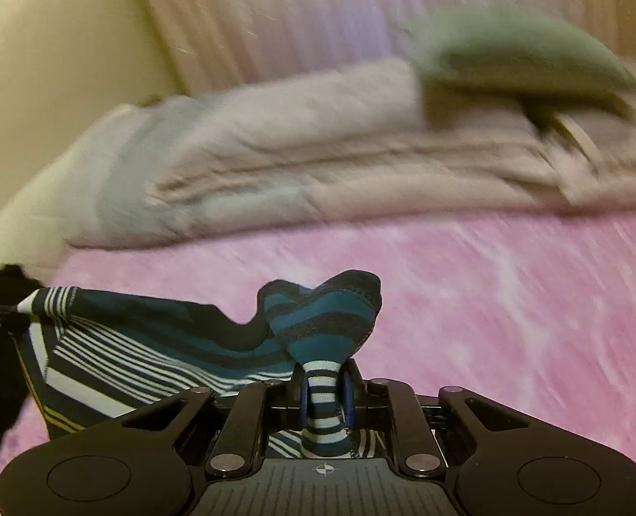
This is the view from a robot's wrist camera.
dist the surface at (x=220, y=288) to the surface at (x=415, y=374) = 0.320m.
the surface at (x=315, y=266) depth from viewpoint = 0.477m.
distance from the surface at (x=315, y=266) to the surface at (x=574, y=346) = 0.357m.
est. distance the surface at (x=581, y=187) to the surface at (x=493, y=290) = 0.217m.
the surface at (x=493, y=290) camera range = 0.361m.
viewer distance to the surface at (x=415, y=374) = 0.320m.
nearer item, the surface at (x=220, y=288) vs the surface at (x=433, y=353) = The surface at (x=433, y=353).
